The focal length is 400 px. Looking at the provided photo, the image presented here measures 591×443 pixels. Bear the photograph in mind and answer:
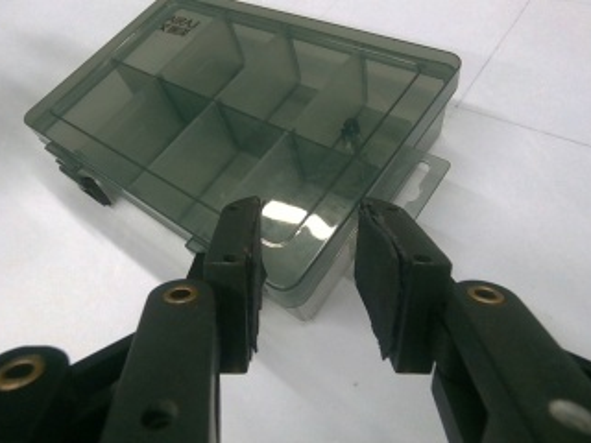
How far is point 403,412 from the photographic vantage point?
157 millimetres

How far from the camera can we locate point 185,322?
64 millimetres

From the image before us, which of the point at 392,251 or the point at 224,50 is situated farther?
the point at 224,50

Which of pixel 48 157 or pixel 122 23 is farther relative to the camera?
pixel 122 23

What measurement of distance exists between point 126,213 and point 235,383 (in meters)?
0.12

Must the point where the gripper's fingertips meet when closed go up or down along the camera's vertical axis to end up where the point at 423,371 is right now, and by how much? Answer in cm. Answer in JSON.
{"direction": "down", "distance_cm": 2.4}

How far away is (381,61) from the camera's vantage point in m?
0.20

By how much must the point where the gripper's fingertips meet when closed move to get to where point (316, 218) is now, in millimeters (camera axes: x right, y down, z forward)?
(4, -7, 37)

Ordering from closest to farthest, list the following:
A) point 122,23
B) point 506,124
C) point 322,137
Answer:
point 322,137 → point 506,124 → point 122,23

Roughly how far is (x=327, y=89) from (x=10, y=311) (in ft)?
0.69

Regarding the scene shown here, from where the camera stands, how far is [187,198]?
16.6 cm

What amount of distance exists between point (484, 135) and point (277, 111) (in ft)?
0.38

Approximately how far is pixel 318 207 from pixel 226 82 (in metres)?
0.16

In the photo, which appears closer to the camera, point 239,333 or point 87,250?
point 239,333

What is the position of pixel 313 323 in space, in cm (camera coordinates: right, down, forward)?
(0.8, 4.6, 18.0)

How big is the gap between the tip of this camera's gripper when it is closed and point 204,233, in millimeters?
58

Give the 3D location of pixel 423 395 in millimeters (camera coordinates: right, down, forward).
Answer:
(50, 68, 158)

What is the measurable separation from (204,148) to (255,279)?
144mm

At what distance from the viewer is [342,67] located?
19.8 centimetres

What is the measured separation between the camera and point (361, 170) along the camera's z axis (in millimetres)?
158

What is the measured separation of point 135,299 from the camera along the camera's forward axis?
204 millimetres

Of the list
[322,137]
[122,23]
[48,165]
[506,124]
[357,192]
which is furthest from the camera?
[122,23]

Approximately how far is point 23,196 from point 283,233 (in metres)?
0.21

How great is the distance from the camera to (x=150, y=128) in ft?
0.78

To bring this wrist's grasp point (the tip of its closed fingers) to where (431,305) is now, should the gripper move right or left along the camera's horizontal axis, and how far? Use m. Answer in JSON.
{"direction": "right", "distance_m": 0.022}

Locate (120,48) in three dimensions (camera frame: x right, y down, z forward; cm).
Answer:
(-10.7, -10.6, 23.9)

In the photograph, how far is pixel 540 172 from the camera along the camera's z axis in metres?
0.20
